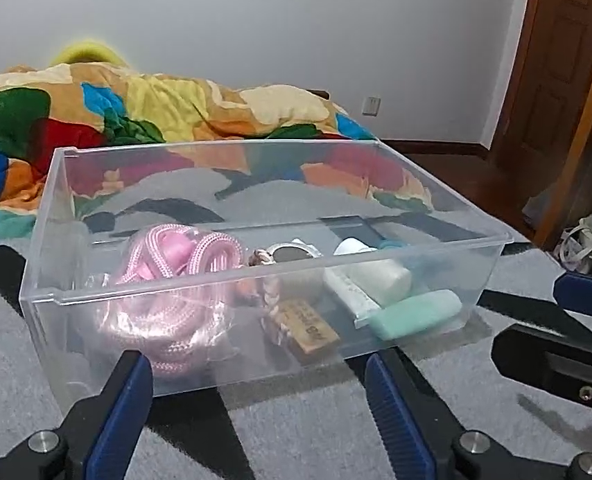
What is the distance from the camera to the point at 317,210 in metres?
0.36

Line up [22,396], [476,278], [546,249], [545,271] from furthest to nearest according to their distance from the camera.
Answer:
1. [546,249]
2. [545,271]
3. [476,278]
4. [22,396]

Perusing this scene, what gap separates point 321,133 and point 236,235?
515 millimetres

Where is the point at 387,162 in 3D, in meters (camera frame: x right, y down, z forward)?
(0.075, -0.063, 0.338)

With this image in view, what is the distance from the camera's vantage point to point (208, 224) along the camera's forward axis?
1.067ft

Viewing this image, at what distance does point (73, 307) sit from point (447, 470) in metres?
0.13

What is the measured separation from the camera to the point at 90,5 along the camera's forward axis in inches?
50.53

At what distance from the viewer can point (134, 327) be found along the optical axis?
0.511 feet

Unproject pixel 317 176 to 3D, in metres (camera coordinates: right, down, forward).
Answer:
(0.018, -0.051, 0.341)

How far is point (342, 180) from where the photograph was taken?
1.156 ft

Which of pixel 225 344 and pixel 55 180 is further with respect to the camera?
pixel 55 180

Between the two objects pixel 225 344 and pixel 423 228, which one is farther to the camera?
pixel 423 228

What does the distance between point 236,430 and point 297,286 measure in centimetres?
7.4

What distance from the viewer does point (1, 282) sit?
23.3 centimetres

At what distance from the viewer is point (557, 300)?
0.18m

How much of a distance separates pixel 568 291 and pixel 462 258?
0.06 meters

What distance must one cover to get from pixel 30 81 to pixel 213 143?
57.0cm

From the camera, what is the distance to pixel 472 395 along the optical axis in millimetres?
216

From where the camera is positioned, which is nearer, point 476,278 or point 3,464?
point 3,464

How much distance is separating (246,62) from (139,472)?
1.75 metres

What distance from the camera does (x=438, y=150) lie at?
236.3 centimetres

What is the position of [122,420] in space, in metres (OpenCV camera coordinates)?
(-0.039, 0.041, 0.084)

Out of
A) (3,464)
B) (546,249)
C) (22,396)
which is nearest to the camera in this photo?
(3,464)
